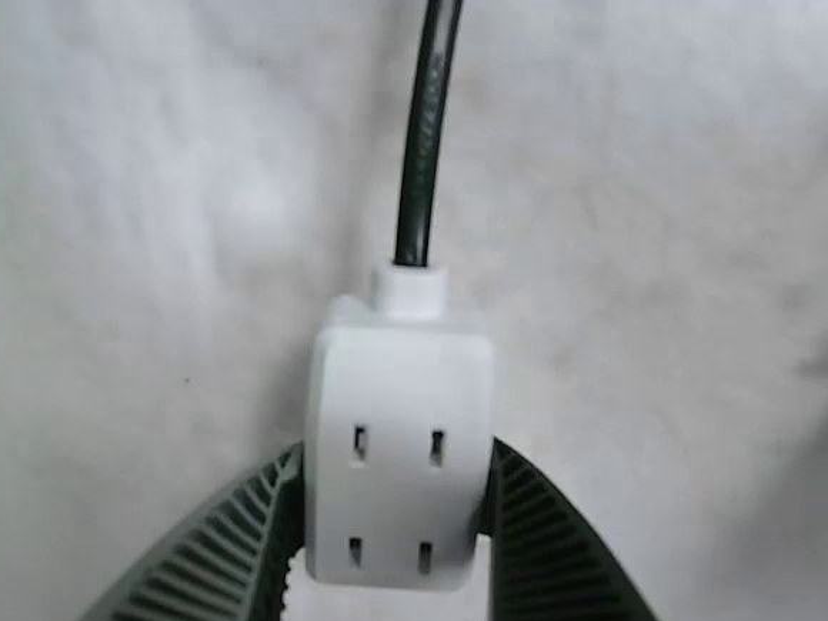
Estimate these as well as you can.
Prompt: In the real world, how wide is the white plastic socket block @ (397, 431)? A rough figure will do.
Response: Approximately 1 inch.

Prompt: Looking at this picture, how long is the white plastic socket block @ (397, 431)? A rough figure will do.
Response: Approximately 2 inches.

